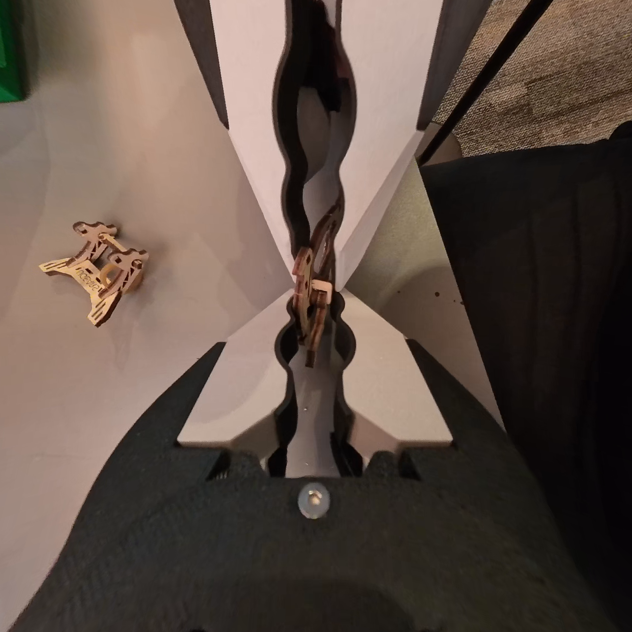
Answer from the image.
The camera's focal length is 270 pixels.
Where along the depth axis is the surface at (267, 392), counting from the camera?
~3.0 inches.

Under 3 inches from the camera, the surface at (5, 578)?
Nope.

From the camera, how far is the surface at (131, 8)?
~6.1 inches.

